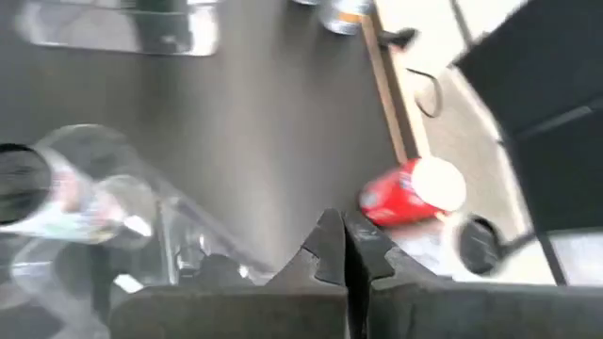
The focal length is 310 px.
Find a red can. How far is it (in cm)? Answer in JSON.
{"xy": [419, 189], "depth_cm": 31.3}
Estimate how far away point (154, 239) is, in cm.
34.3
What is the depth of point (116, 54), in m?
0.389
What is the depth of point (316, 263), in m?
0.066
